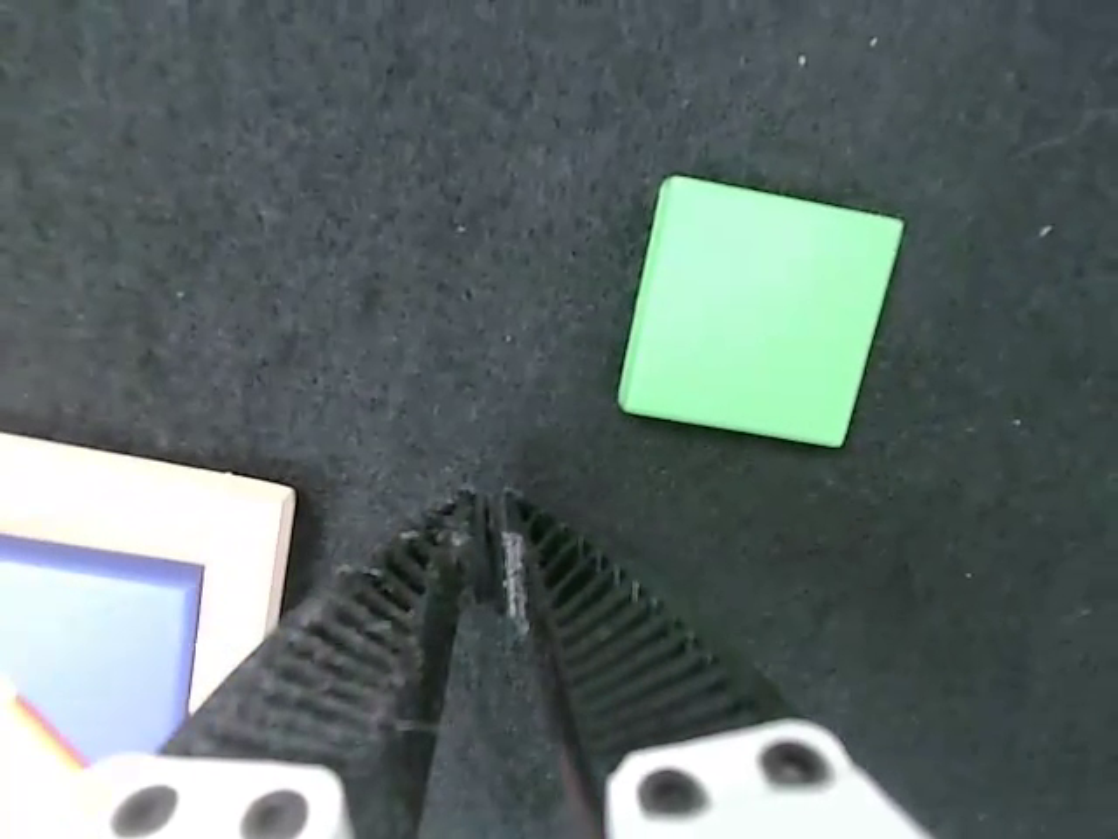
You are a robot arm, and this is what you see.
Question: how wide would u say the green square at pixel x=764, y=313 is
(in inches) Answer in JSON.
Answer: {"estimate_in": 1.4}

